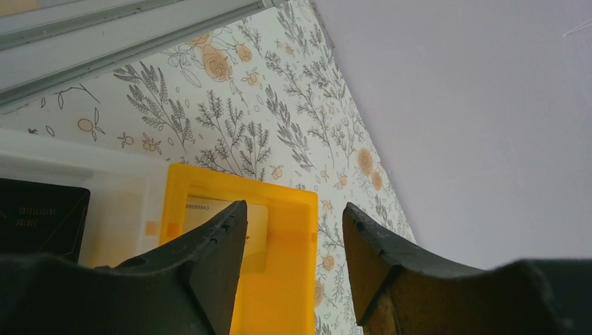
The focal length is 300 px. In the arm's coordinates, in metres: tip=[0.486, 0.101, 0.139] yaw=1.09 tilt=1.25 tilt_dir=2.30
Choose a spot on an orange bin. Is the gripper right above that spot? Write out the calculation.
Orange bin: pixel (290, 279)
Where the gripper would land: (177, 218)
Error right in the image ≈ 0.064 m
Error up in the image ≈ -0.045 m
Image right, in the arm's axes = (cos(yaw), sin(yaw)) = (cos(1.09), sin(1.09)) = (0.462, 0.887)
Image up, in the arm's axes = (-sin(yaw), cos(yaw)) = (-0.887, 0.462)
Move = error right × image right + error up × image up = 0.064 × (0.462, 0.887) + (-0.045) × (-0.887, 0.462) = (0.069, 0.036) m
New position = tip + move = (0.486, 0.101) + (0.069, 0.036) = (0.555, 0.137) m
Length of the move = √(0.069² + 0.036²) = 0.078 m
Lined up (within 0.02 m)? 0.078 ≥ 0.02, so no
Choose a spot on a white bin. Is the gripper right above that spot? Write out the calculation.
White bin: pixel (105, 174)
Where the gripper would land: (177, 218)
Error right in the image ≈ -0.069 m
Error up in the image ≈ 0.015 m
Image right, in the arm's axes = (cos(yaw), sin(yaw)) = (cos(1.09), sin(1.09)) = (0.462, 0.887)
Image up, in the arm's axes = (-sin(yaw), cos(yaw)) = (-0.887, 0.462)
Move = error right × image right + error up × image up = -0.069 × (0.462, 0.887) + 0.015 × (-0.887, 0.462) = (-0.045, -0.054) m
New position = tip + move = (0.486, 0.101) + (-0.045, -0.054) = (0.441, 0.047) m
Length of the move = √((-0.045)² + (-0.054)²) = 0.070 m
Lined up (within 0.02 m)? 0.070 ≥ 0.02, so no
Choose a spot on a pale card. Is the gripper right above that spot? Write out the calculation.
Pale card: pixel (260, 223)
Where the gripper would land: (177, 218)
Error right in the image ≈ 0.054 m
Error up in the image ≈ -0.004 m
Image right, in the arm's axes = (cos(yaw), sin(yaw)) = (cos(1.09), sin(1.09)) = (0.462, 0.887)
Image up, in the arm's axes = (-sin(yaw), cos(yaw)) = (-0.887, 0.462)
Move = error right × image right + error up × image up = 0.054 × (0.462, 0.887) + (-0.004) × (-0.887, 0.462) = (0.028, 0.046) m
New position = tip + move = (0.486, 0.101) + (0.028, 0.046) = (0.514, 0.147) m
Length of the move = √(0.028² + 0.046²) = 0.054 m
Lined up (within 0.02 m)? 0.054 ≥ 0.02, so no
